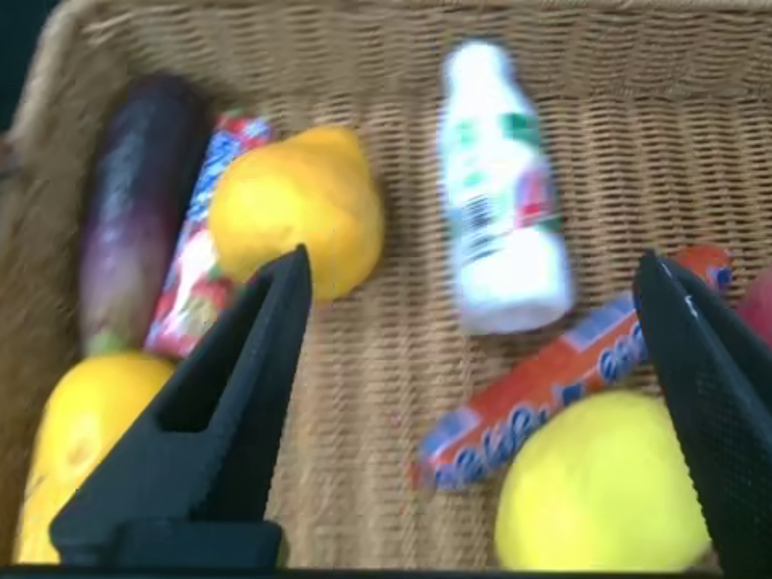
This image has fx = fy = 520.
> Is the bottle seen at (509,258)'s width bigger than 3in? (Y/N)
N
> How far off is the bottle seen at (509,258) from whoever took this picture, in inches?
8.2in
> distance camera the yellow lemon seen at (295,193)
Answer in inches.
7.9in
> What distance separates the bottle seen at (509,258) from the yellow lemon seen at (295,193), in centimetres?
8.7cm
